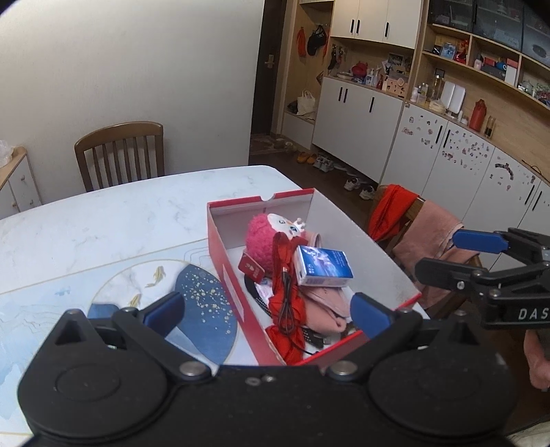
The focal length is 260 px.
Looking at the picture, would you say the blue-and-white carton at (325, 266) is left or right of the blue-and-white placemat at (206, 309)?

Right

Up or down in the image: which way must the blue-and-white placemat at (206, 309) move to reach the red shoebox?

Up

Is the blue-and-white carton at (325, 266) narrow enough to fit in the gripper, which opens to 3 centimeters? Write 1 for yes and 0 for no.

0

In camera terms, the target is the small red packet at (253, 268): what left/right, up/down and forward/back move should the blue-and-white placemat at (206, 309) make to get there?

7.0 centimeters right, then 6.2 centimeters up, then 2.2 centimeters forward

